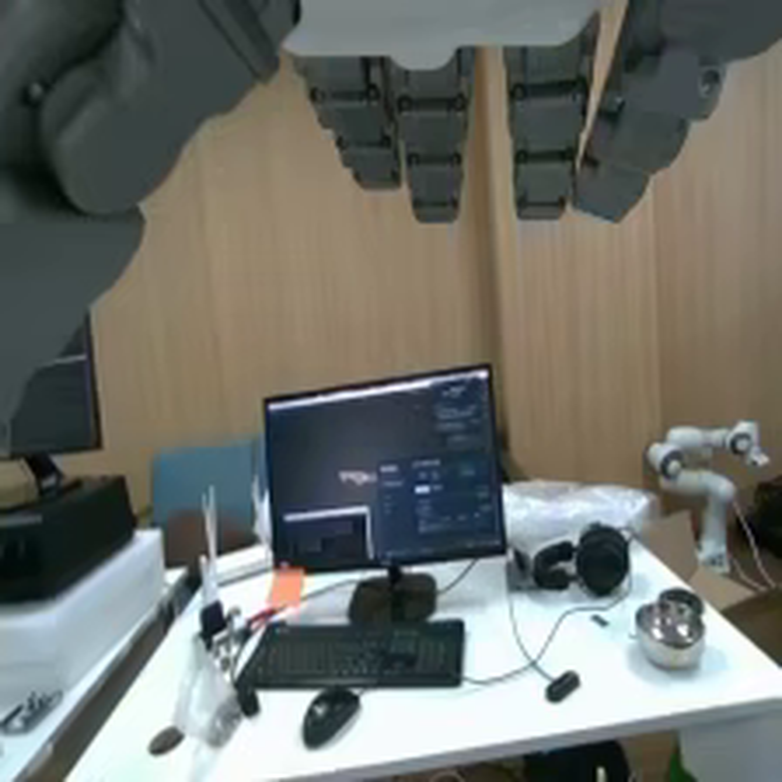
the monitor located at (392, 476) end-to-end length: 54.1 centimeters
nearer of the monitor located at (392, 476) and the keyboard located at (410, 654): The keyboard
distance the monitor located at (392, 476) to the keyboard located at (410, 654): 29.8 centimeters
